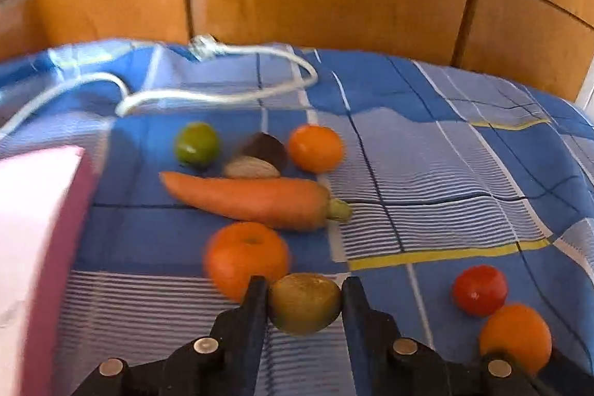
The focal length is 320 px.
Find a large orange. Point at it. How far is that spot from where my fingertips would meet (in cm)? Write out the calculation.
Where the fingertips would meet: pixel (302, 284), depth ≈ 13.1 cm
Large orange: pixel (241, 251), depth ≈ 13.7 cm
Forward = object depth − fingertip depth = 13.7 − 13.1 = 0.6 cm
Right of the fingertips ≈ -2.7 cm
Down from the fingertips ≈ -1.3 cm
Straight-line distance = √(forward² + right² + down²) = √(0.6² + (-2.7)² + (-1.3)²) = 3.1 cm
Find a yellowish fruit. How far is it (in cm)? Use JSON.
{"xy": [304, 302], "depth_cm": 11.1}
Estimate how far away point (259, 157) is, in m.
0.188
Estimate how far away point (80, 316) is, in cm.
13.0
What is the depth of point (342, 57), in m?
0.365
